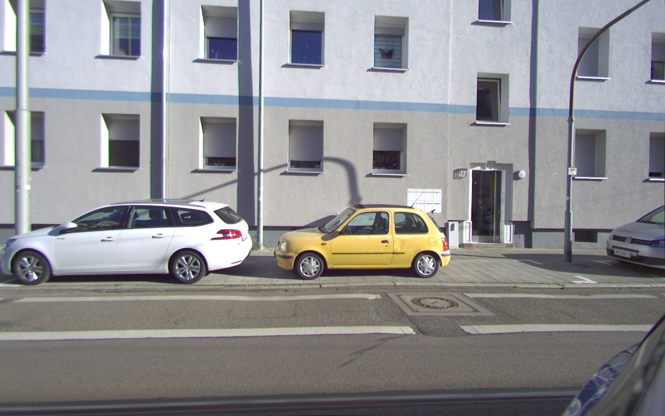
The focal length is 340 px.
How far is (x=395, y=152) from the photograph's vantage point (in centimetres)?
1081

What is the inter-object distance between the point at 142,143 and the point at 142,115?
0.78 m

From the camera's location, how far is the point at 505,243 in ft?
35.1

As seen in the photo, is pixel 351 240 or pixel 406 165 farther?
pixel 406 165

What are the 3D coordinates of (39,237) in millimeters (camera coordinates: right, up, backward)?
(-5151, -574, -6143)

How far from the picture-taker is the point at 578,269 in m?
7.85

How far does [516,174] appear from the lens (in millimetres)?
10631

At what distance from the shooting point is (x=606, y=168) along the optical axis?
10.9 m

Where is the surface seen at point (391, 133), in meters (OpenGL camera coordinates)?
(1.97, 2.09, -10.62)

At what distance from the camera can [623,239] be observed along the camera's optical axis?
8119 mm

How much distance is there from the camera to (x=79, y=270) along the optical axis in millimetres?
6205

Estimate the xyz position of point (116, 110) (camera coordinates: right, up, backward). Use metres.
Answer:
(-5.93, 2.52, -9.65)

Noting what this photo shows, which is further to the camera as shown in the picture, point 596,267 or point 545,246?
point 545,246

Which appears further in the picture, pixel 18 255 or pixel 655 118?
pixel 655 118

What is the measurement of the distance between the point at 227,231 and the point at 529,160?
30.6 ft

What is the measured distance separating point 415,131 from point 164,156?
7.26 metres

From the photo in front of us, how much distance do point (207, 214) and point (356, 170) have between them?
16.2 feet

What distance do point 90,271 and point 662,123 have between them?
1602cm

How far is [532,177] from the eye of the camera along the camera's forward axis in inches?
420

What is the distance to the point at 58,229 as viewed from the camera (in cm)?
624

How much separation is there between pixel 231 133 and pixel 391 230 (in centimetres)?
593

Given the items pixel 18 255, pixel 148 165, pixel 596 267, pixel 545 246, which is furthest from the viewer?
pixel 545 246

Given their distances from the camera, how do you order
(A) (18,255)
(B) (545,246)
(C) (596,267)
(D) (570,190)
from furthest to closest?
1. (B) (545,246)
2. (D) (570,190)
3. (C) (596,267)
4. (A) (18,255)
